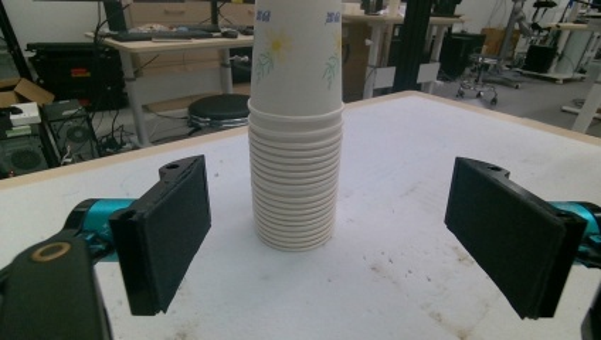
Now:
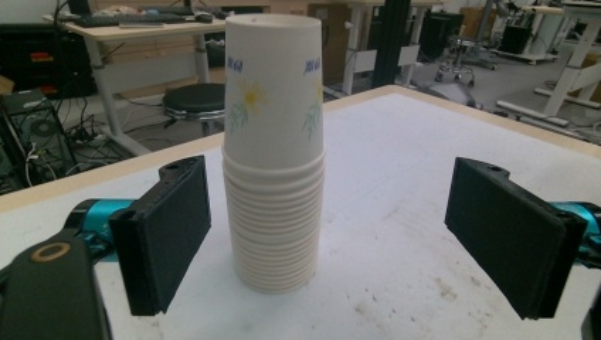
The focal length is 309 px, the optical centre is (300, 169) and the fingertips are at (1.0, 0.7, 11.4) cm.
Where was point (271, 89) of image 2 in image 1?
[295, 37]
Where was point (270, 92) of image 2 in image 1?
[294, 40]
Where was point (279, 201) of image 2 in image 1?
[300, 150]
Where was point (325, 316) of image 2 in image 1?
[341, 272]
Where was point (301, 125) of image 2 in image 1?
[321, 73]
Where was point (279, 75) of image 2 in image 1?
[303, 22]
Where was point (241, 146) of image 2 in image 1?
[266, 94]
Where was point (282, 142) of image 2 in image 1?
[304, 88]
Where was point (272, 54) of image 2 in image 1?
[298, 2]
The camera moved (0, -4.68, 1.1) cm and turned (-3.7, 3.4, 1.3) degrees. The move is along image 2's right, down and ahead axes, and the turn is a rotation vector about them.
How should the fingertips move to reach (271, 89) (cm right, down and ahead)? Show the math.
Same point in image 1: (295, 37)
Lens distortion: small
With the camera's turn undone = (295, 37) rotated by (3.7, -3.4, -1.3) degrees = (273, 13)
Parallax in y = 13 - 89 = -76 px
Pixels from centre = 13 - 169 = -156 px
Depth = (focal length × move down - pixels from centre × move ahead) / parallax = (309 × (-4.68) - (-156) × 1.1) / (-76) = (-1446.12 - (-171.6)) / (-76) = -1274.52 / (-76) = 16.8 cm
Right of the camera = (x - centre x) × depth / focal length = (271 - 300) × 16.8 / 309 = -1.6 cm
Down from the camera = (y - centre y) × depth / focal length = (89 - 169) × 16.8 / 309 = -4.3 cm
Offset = (right, down, depth) - fingertips = (-1.6, -4.3, 16.8) - (1.0, 0.7, 11.4) = (-2.6, -5.0, 5.4) cm
Between the fingers? no
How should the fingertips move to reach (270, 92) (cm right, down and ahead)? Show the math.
Same point in image 1: (294, 40)
Lens distortion: small
With the camera's turn undone = (294, 40) rotated by (3.7, -3.4, -1.3) degrees = (272, 16)
Parallax in y = 16 - 92 = -76 px
Pixels from centre = 16 - 169 = -153 px
Depth = (focal length × move down - pixels from centre × move ahead) / parallax = (309 × (-4.68) - (-153) × 1.1) / (-76) = (-1446.12 - (-168.3)) / (-76) = -1277.82 / (-76) = 16.8 cm
Right of the camera = (x - centre x) × depth / focal length = (270 - 300) × 16.8 / 309 = -1.6 cm
Down from the camera = (y - centre y) × depth / focal length = (92 - 169) × 16.8 / 309 = -4.2 cm
Offset = (right, down, depth) - fingertips = (-1.6, -4.2, 16.8) - (1.0, 0.7, 11.4) = (-2.6, -4.9, 5.4) cm
Between the fingers? no
